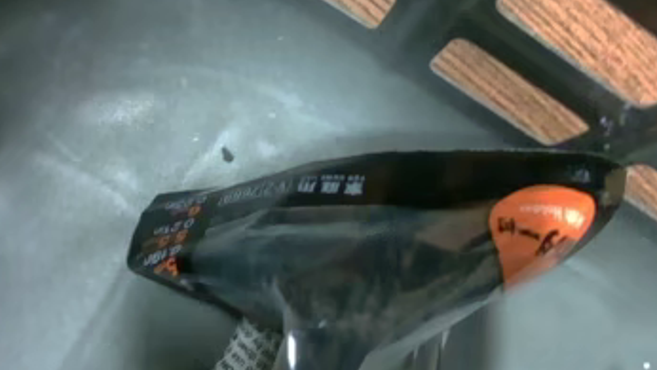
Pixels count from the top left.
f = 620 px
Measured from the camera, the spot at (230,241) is 8.5 cm away.
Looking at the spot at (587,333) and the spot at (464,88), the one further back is the spot at (587,333).
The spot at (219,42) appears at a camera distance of 10.5 cm.
